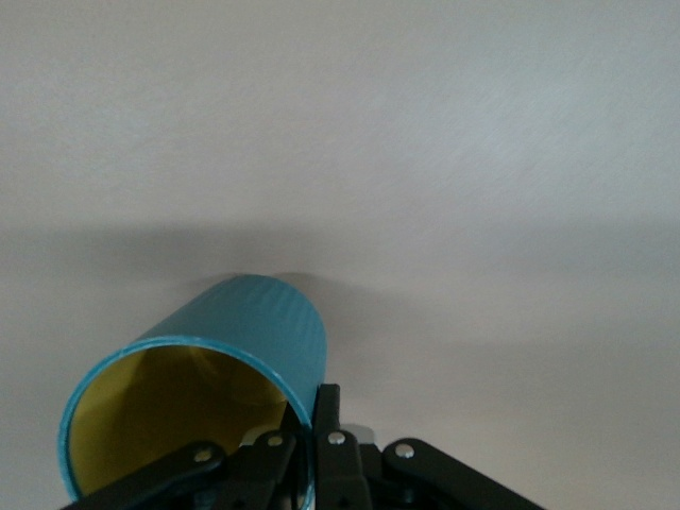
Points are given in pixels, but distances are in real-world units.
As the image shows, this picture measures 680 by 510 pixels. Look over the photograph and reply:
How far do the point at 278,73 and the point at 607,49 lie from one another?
17.6 centimetres

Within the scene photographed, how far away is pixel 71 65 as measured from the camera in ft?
0.712

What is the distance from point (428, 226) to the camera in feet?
0.761

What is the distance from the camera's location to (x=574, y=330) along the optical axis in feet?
0.793

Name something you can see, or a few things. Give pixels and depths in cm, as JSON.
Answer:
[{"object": "cup", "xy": [203, 392], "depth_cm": 20.8}]

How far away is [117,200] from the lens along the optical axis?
22.8 centimetres

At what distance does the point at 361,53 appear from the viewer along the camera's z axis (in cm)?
21.7

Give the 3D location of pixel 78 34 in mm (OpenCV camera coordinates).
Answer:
(-139, -117, 215)

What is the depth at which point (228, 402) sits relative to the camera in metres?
0.213

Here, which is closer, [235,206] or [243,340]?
[243,340]

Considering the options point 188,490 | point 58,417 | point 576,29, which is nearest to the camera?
point 188,490

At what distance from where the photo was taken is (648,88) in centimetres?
22.0

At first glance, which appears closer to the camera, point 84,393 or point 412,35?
point 84,393

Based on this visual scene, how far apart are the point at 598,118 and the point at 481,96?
66 millimetres

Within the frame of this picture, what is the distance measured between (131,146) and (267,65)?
0.284 ft

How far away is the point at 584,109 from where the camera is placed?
0.729ft

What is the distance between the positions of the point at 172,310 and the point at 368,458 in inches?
6.49

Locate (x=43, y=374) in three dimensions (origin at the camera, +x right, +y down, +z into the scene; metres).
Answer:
(-0.180, 0.071, 0.245)
